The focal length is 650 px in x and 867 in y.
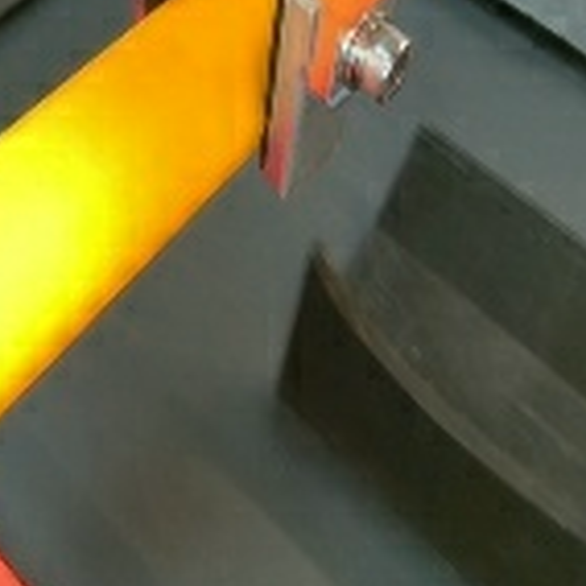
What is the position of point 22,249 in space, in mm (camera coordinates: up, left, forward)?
(5, 46, 105)

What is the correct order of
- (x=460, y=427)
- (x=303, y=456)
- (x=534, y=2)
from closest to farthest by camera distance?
(x=460, y=427), (x=303, y=456), (x=534, y=2)

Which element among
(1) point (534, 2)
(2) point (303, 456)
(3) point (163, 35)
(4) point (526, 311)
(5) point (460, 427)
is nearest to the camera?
(3) point (163, 35)

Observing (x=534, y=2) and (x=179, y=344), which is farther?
(x=534, y=2)

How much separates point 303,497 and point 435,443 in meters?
0.059

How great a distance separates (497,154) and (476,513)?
16.2 cm

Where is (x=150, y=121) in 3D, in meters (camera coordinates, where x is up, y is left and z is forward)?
(0.025, 0.028, 0.122)

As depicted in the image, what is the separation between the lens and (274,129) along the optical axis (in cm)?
13.5

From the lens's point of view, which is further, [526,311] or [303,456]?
[526,311]

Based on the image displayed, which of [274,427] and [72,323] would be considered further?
[274,427]

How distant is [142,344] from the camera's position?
266 millimetres

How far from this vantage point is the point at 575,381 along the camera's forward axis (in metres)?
0.284

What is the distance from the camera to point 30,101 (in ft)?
1.007

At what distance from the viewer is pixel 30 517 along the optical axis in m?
0.231

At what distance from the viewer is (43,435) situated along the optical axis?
0.799ft

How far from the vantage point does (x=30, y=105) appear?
12.06 inches

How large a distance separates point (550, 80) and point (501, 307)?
13.3cm

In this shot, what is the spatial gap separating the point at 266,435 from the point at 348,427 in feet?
0.111

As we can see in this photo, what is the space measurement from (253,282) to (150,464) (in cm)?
7.6

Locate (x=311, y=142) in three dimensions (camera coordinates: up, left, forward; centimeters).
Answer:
(2.4, -0.4, 13.9)

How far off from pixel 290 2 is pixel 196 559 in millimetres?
170

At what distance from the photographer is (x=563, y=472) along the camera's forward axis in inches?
10.60

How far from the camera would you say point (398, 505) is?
258 millimetres
